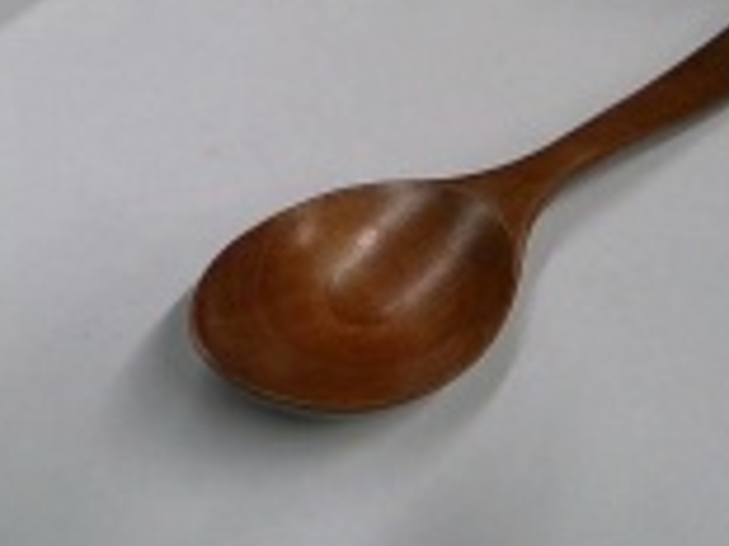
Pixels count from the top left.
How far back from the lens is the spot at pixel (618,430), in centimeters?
18.2 centimeters
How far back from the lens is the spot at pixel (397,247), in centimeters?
18.1 centimeters
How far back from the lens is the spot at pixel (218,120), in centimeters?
21.1 centimeters
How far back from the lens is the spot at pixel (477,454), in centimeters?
17.3 centimeters
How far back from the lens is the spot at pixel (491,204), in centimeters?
19.2 centimeters
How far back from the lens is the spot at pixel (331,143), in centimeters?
21.3 centimeters
